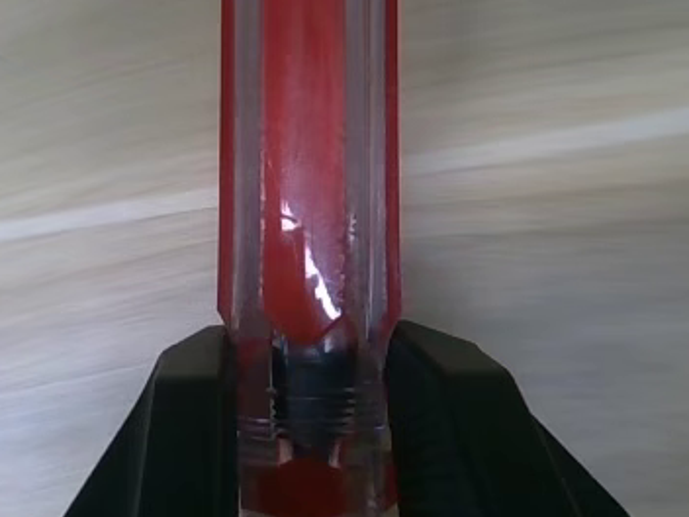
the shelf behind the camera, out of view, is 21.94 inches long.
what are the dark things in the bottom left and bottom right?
they look like the two fingers of the gripper.

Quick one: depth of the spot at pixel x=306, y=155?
That's 9.3 cm.

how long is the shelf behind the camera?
21.94 inches

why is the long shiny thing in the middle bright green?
it's not green, it's red with clear see-through parts.

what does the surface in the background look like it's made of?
it looks like pale wood, or something with a wood-grain finish.

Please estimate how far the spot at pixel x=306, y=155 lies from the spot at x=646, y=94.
My estimate is 5.5 cm.

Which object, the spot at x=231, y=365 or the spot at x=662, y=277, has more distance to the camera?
The spot at x=662, y=277 is further.

